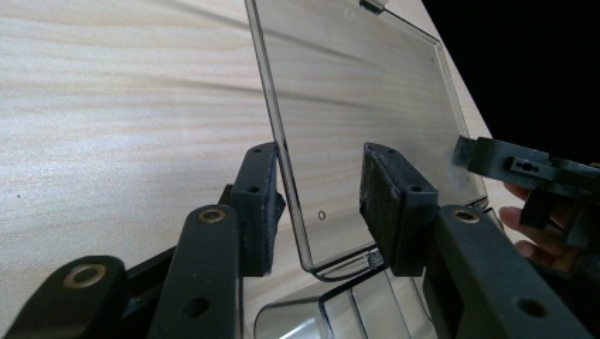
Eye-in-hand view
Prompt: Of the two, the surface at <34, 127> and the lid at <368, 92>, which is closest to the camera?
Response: Closer: the surface at <34, 127>

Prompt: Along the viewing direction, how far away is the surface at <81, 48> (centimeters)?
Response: Roughly 11.9 cm.

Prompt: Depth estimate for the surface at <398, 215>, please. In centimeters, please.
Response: The surface at <398, 215> sits about 7.7 cm away.

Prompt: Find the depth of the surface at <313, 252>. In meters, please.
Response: Depth: 0.152 m.

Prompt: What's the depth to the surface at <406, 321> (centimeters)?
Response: Somewhere near 17.7 cm.

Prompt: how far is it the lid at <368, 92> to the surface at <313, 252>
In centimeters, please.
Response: Approximately 15.7 cm.

